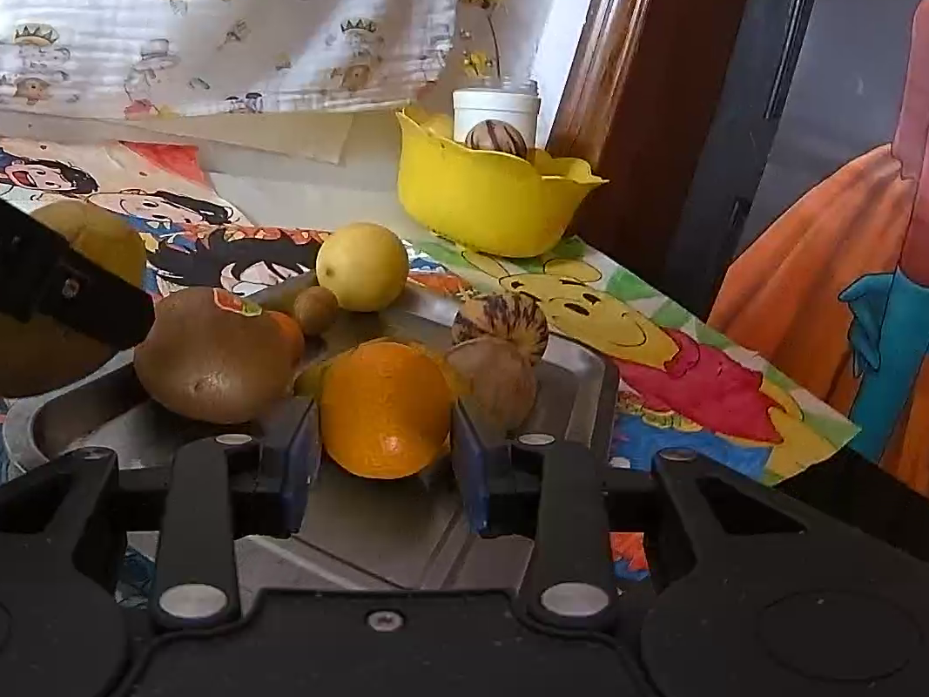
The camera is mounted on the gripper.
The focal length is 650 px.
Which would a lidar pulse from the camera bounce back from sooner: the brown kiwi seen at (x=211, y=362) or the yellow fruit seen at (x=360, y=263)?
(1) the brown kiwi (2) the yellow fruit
1
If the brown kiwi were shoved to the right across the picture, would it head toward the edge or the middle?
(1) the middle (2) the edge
1
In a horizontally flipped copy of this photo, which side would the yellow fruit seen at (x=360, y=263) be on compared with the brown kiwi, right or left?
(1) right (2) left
2
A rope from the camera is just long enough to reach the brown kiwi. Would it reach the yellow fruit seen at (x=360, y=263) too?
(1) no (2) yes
1
